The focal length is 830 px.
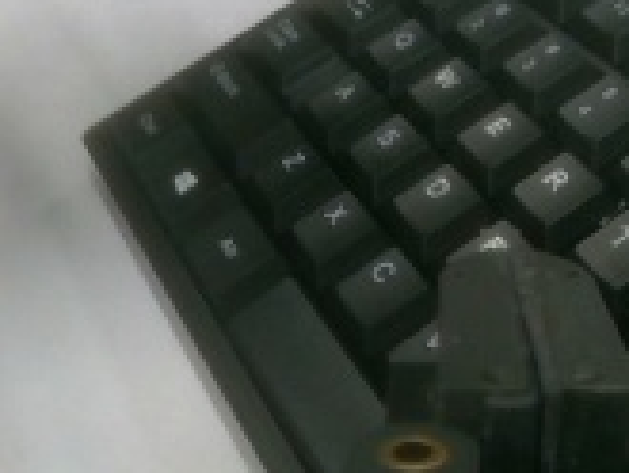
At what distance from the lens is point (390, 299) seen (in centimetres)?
15.2

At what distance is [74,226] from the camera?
21.8cm

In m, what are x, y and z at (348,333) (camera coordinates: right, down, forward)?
(0.007, 0.018, 0.157)

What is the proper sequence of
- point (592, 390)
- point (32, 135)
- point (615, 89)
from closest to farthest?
point (592, 390), point (615, 89), point (32, 135)

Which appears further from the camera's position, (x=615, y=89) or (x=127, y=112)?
(x=127, y=112)

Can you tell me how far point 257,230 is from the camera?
17.3 cm

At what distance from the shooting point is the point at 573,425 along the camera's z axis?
7.3 cm

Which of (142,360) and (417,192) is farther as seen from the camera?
(142,360)

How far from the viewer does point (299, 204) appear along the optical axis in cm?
17.5

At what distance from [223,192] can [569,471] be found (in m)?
0.122

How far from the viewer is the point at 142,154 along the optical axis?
0.200 meters

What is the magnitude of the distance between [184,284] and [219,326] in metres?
0.015

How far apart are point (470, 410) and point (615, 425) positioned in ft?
0.044

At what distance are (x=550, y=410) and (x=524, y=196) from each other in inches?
3.36

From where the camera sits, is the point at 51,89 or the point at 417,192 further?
the point at 51,89

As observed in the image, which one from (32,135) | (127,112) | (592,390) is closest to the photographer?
(592,390)

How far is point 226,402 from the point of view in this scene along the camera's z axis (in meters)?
0.174

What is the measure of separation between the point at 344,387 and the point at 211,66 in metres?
0.096

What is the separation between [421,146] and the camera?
170mm

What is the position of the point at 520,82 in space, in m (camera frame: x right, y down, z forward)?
(0.044, -0.032, 0.171)

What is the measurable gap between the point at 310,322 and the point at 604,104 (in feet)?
0.236

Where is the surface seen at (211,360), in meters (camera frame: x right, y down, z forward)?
(-0.019, 0.024, 0.164)

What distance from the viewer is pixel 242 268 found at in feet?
0.555
